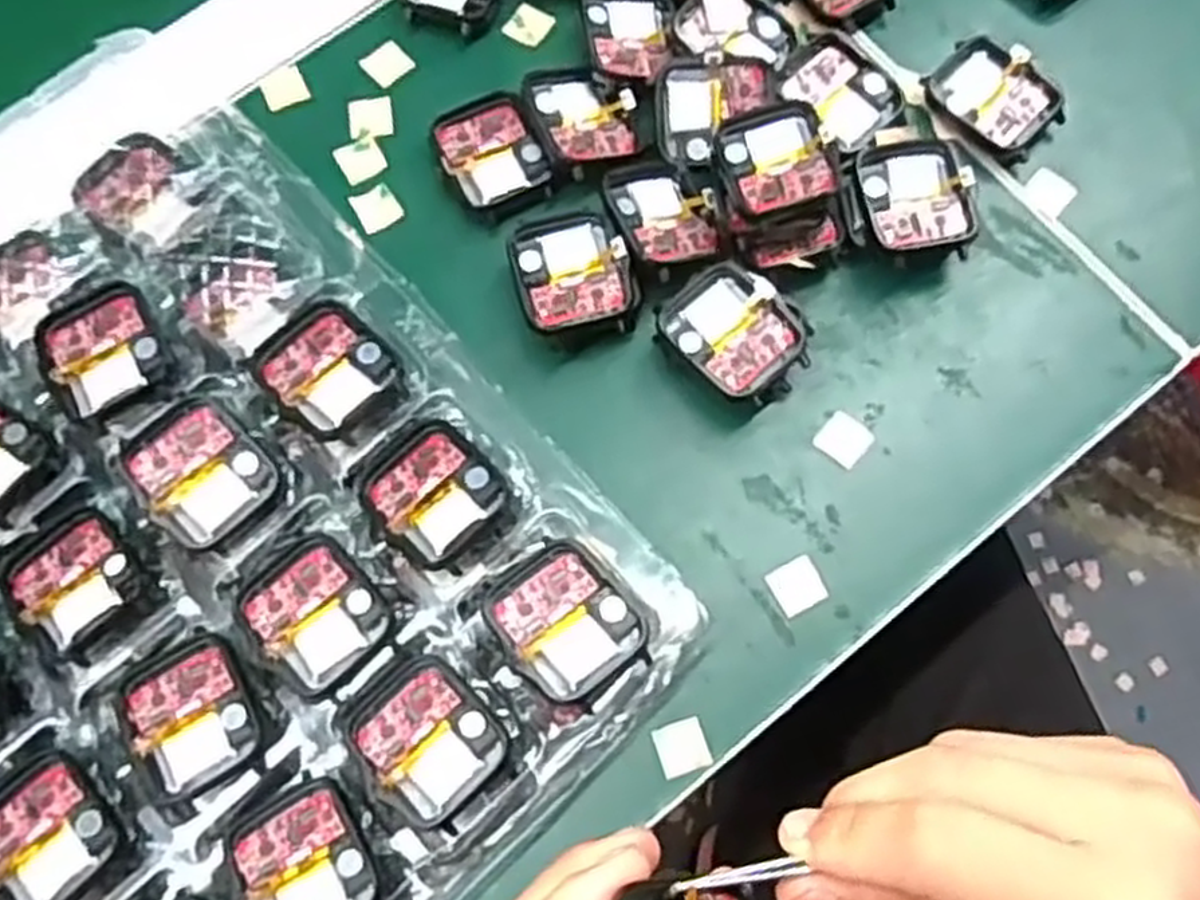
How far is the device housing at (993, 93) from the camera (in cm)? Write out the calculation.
Edges: (952, 53), (1038, 139)
Physical size ≈ 4.5 cm
Size in the image = sqrt((1038 - 952)^2 + (139 - 53)^2) = 122 px
Focal length ≈ 1010 px
Distance from the camera = focal length * physical size / size in the image = 1010 * 4.5 / 122 = 37.3 cm
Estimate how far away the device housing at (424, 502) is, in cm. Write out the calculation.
Edges: (387, 450), (479, 543)
Physical size ≈ 4.1 cm
Size in the image = sqrt((479 - 387)^2 + (543 - 450)^2) = 131 px
Distance from the camera = focal length * physical size / size in the image = 1010 * 4.1 / 131 = 31.6 cm
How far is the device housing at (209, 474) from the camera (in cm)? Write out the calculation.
Edges: (155, 420), (245, 524)
Physical size ≈ 4.3 cm
Size in the image = sqrt((245 - 155)^2 + (524 - 420)^2) = 138 px
Distance from the camera = focal length * physical size / size in the image = 1010 * 4.3 / 138 = 31.5 cm
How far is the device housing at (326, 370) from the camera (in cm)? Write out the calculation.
Edges: (285, 324), (370, 417)
Physical size ≈ 4.0 cm
Size in the image = sqrt((370 - 285)^2 + (417 - 324)^2) = 126 px
Distance from the camera = focal length * physical size / size in the image = 1010 * 4.0 / 126 = 32.1 cm
